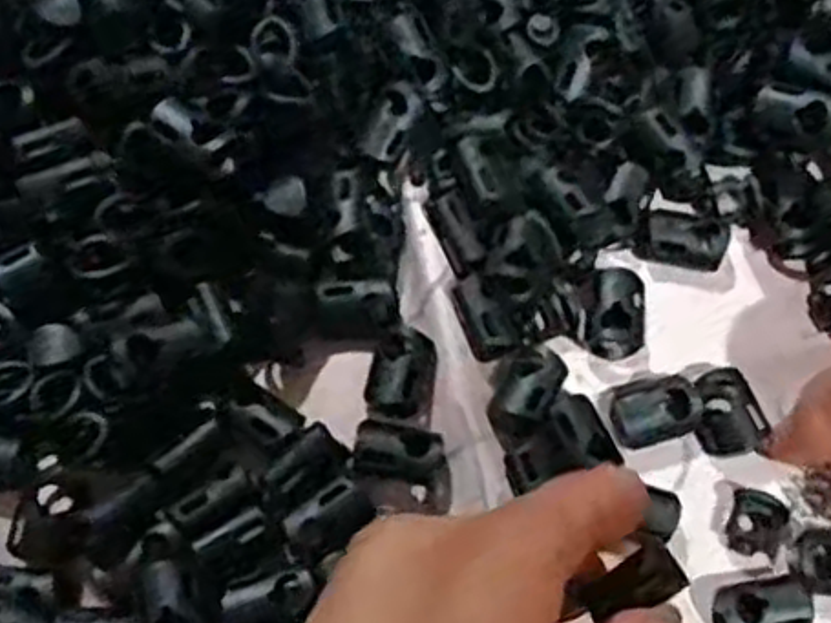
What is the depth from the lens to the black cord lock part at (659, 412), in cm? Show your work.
Opposite edges: (610, 425), (698, 397)
Real size parallel to the image plane ≈ 2.2 cm
Apparent size = √((698 − 610)² + (425 − 397)²) = 92 px
Focal length ≈ 1120 px
Distance = focal length × real size ÷ apparent size = 1120 × 2.2 ÷ 92 = 26.8 cm
